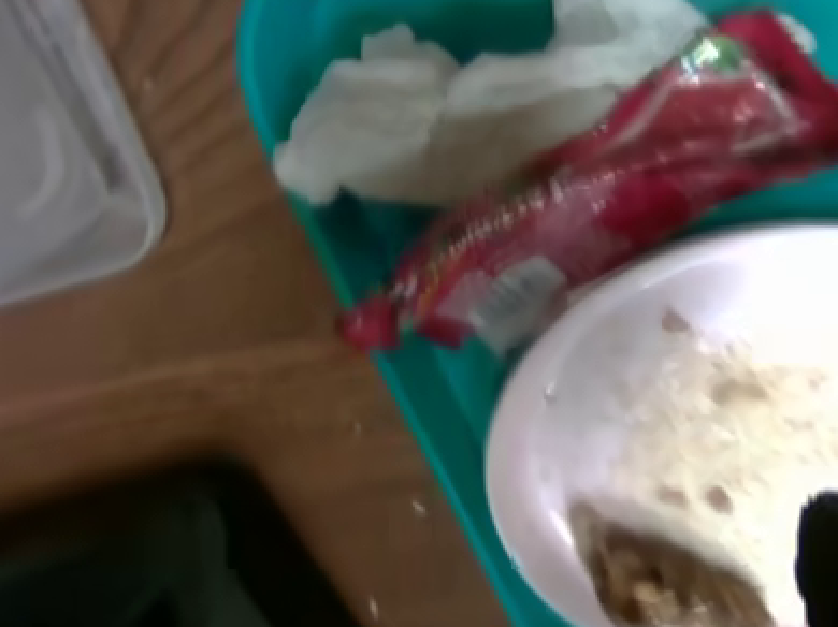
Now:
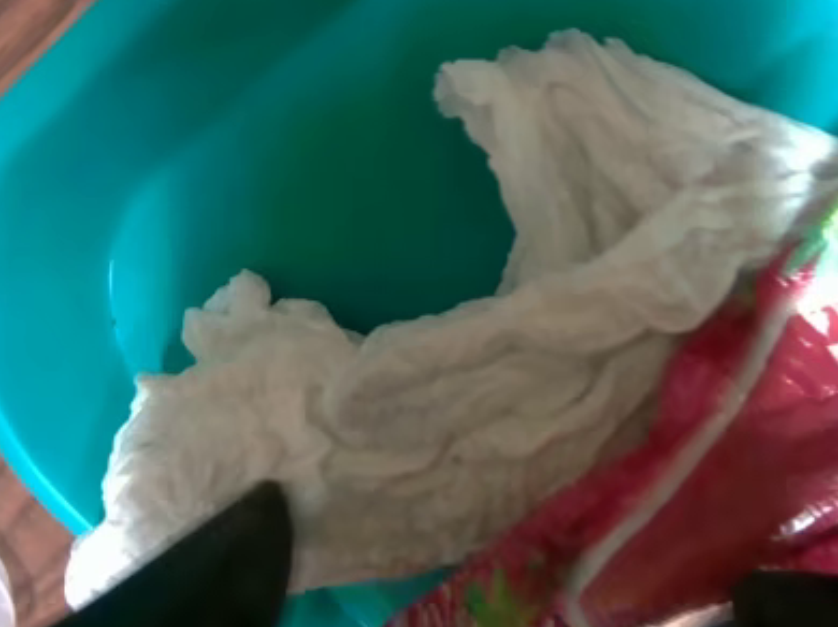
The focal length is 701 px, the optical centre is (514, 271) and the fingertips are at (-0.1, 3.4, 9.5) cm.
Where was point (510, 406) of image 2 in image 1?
[532, 112]
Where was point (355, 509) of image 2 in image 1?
[439, 159]
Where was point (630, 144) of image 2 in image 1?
[621, 0]
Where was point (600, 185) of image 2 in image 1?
[603, 15]
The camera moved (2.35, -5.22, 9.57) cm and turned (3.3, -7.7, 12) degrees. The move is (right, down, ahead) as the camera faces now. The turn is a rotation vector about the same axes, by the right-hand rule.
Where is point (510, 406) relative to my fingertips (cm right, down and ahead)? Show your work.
Same point in image 1: (532, 112)
Lens distortion: small
With the camera's turn undone = (532, 112) rotated by (-3.3, 7.7, -12) degrees = (596, 142)
Shift in y = 142 - 406 = -264 px
Pixels from centre = 142 - 271 = -129 px
Depth = (focal length × move down - pixels from centre × move ahead) / shift = (701 × (-5.22) - (-129) × 9.57) / (-264) = (-3659.22 - (-1234.53)) / (-264) = -2424.69 / (-264) = 9.2 cm
Right of the camera = (x - centre x) × depth / focal length = (510 - 514) × 9.2 / 701 = -0.1 cm
Down from the camera = (y - centre y) × depth / focal length = (406 - 271) × 9.2 / 701 = 1.8 cm
From the fingertips = (right, down, depth) - fingertips = (-0.1, 1.8, 9.2) - (-0.1, 3.4, 9.5) = (0.0, -1.6, -0.3) cm
Would closing now pinch that exact spot? maybe
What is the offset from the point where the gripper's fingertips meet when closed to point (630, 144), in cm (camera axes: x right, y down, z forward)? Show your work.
Same point in image 1: (621, 0)
Lens distortion: small
With the camera's turn undone = (621, 0) rotated by (-3.3, 7.7, -12) degrees = (660, 13)
Shift in y = 13 - 144 = -131 px
Pixels from centre = 13 - 271 = -258 px
Depth = (focal length × move down - pixels from centre × move ahead) / shift = (701 × (-5.22) - (-258) × 9.57) / (-131) = (-3659.22 - (-2469.06)) / (-131) = -1190.16 / (-131) = 9.1 cm
Right of the camera = (x - centre x) × depth / focal length = (630 - 514) × 9.1 / 701 = 1.5 cm
Down from the camera = (y - centre y) × depth / focal length = (144 - 271) × 9.1 / 701 = -1.6 cm
From the fingertips = (right, down, depth) - fingertips = (1.5, -1.6, 9.1) - (-0.1, 3.4, 9.5) = (1.6, -5.0, -0.4) cm
Would closing now pinch that exact spot? no
